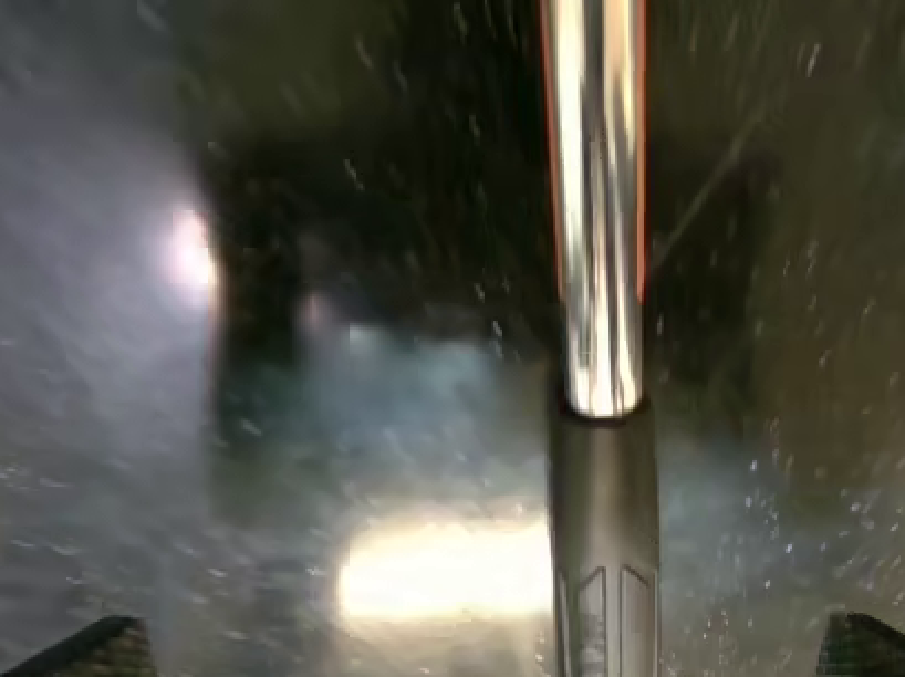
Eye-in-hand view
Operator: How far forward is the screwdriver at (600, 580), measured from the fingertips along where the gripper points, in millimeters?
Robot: 8 millimeters
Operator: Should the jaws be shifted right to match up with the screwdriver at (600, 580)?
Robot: yep
